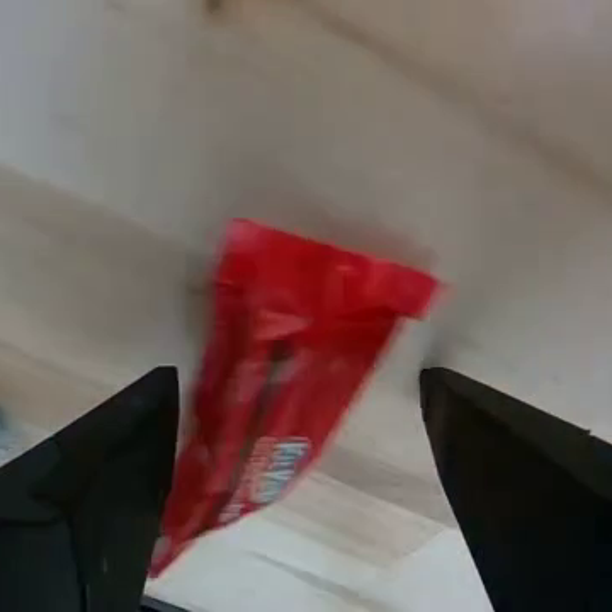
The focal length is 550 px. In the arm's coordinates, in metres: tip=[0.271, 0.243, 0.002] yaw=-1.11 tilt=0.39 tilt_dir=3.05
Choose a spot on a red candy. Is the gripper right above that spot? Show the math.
Red candy: pixel (284, 383)
Where the gripper would land: (317, 396)
Offset right in the image ≈ -0.006 m
Offset up in the image ≈ 0.006 m
Image right, in the arm's axes = (cos(yaw), sin(yaw)) = (cos(-1.11), sin(-1.11)) = (0.445, -0.896)
Image up, in the arm's axes = (-sin(yaw), cos(yaw)) = (0.896, 0.445)
Move = offset right × image right + offset up × image up = -0.006 × (0.445, -0.896) + 0.006 × (0.896, 0.445) = (0.003, 0.008) m
Goal = tip + move = (0.271, 0.243) + (0.003, 0.008) = (0.274, 0.251) m
Length of the move = √(0.003² + 0.008²) = 0.009 m
Lined up (within 0.02 m)? 0.009 < 0.02, so yes
